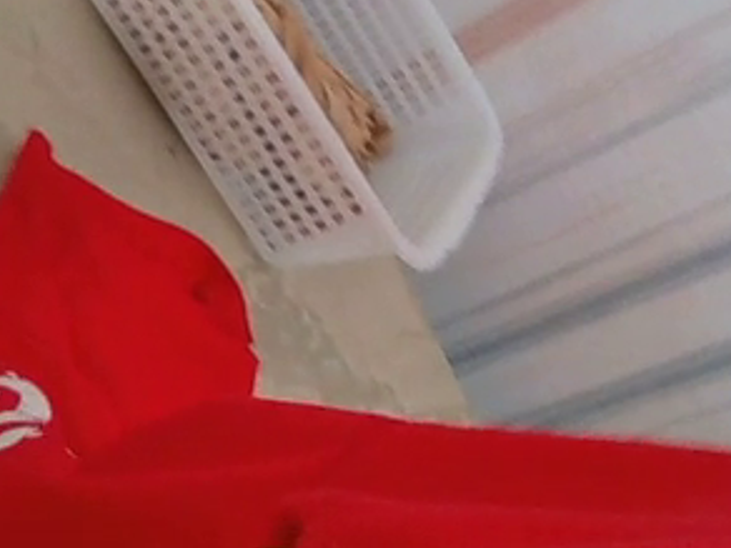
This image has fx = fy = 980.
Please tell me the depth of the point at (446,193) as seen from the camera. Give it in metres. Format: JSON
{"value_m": 0.64}
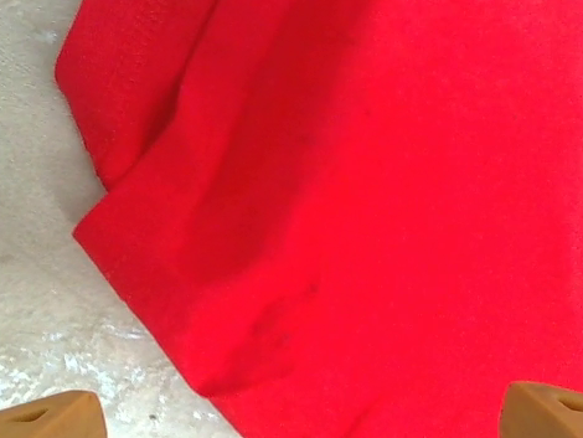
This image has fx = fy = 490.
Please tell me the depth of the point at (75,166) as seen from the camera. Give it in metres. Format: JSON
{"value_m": 0.13}
